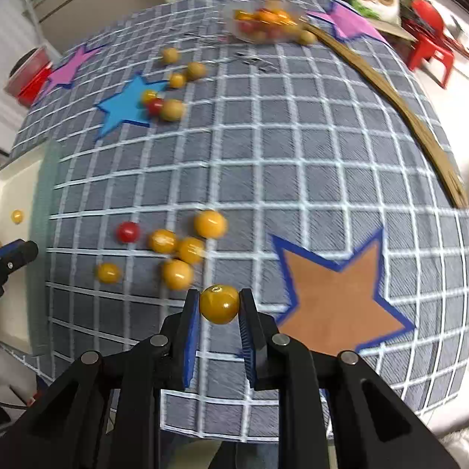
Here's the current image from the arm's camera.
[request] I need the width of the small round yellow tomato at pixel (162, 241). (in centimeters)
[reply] 2.4 cm
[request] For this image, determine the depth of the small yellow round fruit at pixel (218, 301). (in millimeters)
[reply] 106 mm
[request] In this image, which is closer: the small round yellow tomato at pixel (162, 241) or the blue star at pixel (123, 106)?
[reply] The small round yellow tomato
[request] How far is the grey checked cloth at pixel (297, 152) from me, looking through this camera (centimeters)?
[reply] 19.6 cm
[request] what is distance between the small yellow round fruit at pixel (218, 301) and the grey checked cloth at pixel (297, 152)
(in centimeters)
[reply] 16.1 cm
